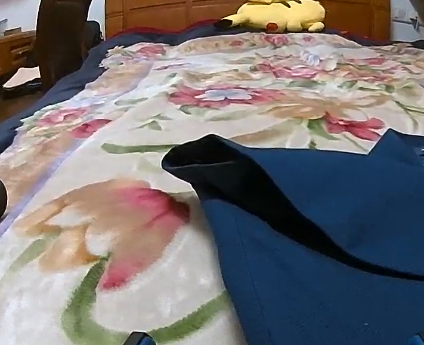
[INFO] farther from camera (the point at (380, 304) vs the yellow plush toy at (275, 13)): the yellow plush toy at (275, 13)
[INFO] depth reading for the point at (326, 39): 56.2 in
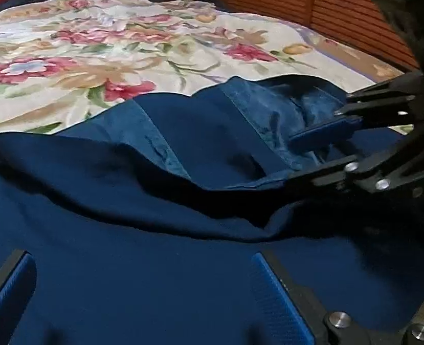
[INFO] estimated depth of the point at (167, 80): 20.6 in
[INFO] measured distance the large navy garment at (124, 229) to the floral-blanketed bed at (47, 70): 18.0 in
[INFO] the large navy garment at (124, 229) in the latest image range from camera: 8.1 in
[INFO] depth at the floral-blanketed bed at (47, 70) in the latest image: 20.2 in
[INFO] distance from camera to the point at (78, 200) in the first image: 12.5 in
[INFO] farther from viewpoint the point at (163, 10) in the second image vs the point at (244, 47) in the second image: the point at (163, 10) in the second image
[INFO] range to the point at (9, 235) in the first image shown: 10.9 in
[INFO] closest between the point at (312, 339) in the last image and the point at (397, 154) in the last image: the point at (312, 339) in the last image
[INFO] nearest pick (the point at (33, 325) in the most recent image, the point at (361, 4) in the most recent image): the point at (33, 325) in the most recent image
